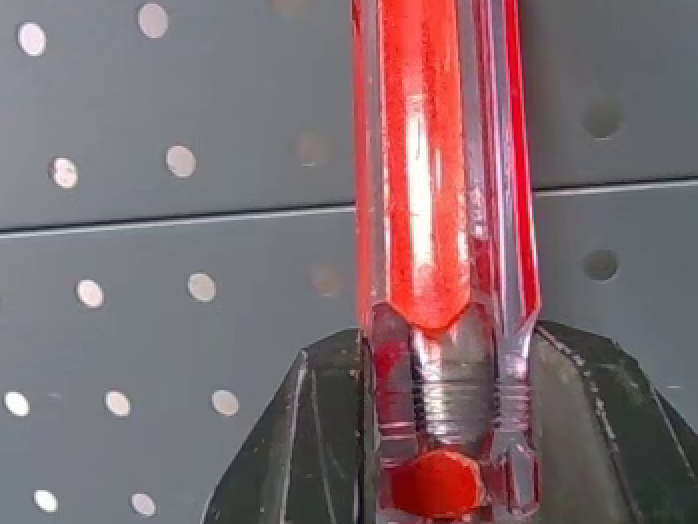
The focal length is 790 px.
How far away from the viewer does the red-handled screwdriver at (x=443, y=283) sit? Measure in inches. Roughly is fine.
4 inches
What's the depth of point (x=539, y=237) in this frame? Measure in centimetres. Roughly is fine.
13 centimetres
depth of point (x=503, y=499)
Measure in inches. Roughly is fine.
4 inches
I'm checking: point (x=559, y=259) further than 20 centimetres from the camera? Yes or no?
No
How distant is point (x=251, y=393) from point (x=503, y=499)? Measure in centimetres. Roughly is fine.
7 centimetres
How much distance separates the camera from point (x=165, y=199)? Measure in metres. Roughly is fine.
0.15 metres
